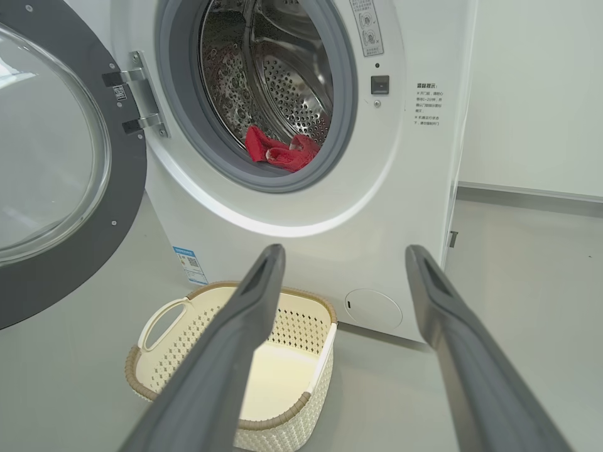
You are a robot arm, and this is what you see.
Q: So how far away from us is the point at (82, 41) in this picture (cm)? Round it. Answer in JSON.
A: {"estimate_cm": 44}
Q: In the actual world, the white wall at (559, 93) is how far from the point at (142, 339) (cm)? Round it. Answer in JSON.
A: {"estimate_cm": 106}
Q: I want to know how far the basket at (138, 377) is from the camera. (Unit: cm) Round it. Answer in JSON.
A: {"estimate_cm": 42}
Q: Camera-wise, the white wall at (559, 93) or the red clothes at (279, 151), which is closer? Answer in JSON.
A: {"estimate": "red clothes"}
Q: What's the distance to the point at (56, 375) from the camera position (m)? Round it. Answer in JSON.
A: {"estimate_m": 0.61}
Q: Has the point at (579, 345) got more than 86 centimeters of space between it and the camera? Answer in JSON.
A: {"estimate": false}
